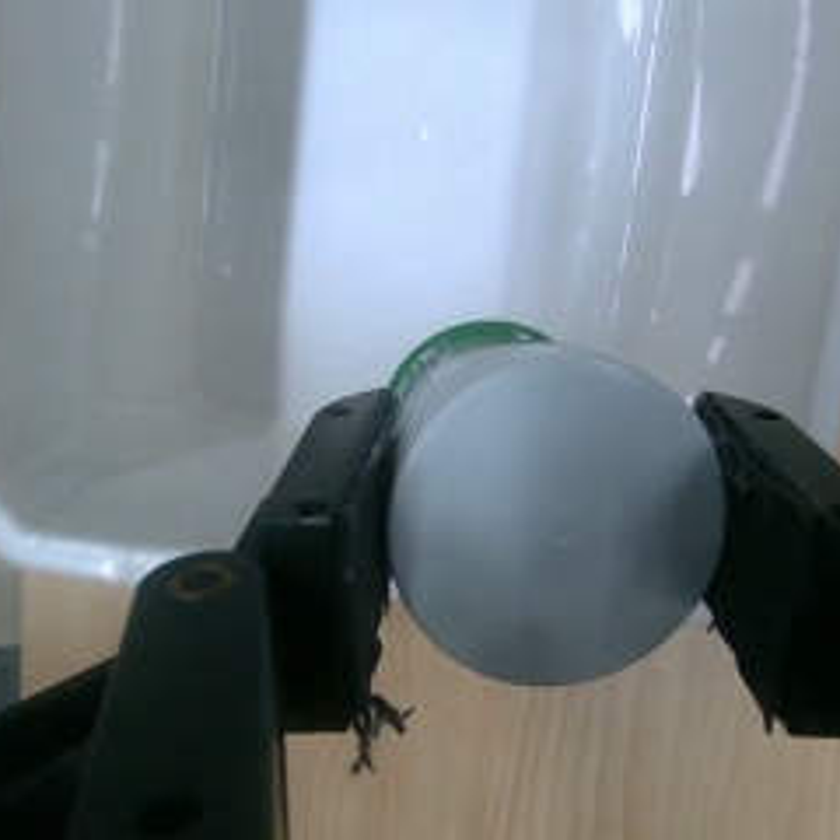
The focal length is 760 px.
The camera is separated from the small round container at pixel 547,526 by 87 mm.
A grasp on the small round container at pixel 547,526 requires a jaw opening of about 39 mm.
